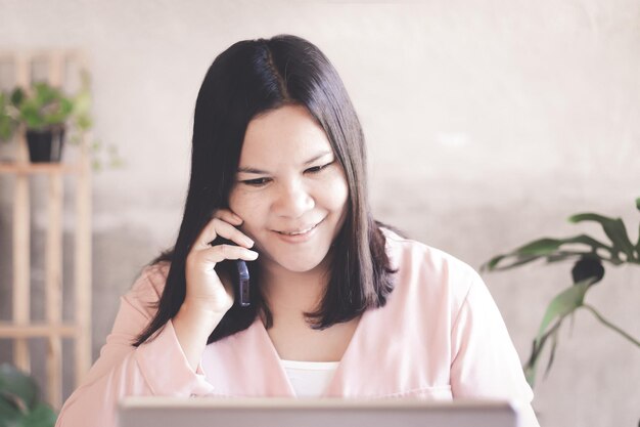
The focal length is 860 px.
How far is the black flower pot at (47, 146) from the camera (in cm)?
296.9
